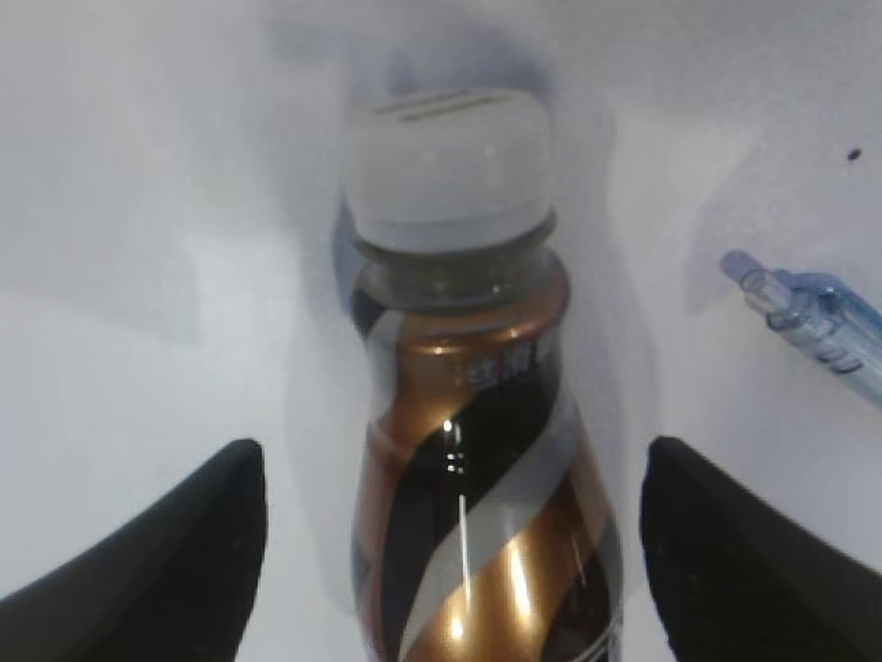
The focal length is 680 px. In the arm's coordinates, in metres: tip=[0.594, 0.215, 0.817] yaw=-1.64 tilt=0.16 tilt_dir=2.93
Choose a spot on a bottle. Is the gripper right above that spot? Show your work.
Bottle: at (476, 524)
Going straight down, the gripper lands at: (454, 487)
Error right in the image ≈ 0.004 m
Error up in the image ≈ 0.000 m
Image right, in the arm's axes = (cos(yaw), sin(yaw)) = (cos(-1.64), sin(-1.64)) = (-0.069, -0.998)
Image up, in the arm's axes = (-sin(yaw), cos(yaw)) = (0.998, -0.069)
Move = error right * image right + error up * image up = 0.004 * (-0.069, -0.998) + 0.000 * (0.998, -0.069) = (0.000, -0.004) m
New position = tip + move = (0.594, 0.215) + (0.000, -0.004) = (0.594, 0.211) m
Distance to move = sqrt(0.000^2 + (-0.004)^2) = 0.004 m
Lined up (within 0.02 m)? 0.004 < 0.02, so yes
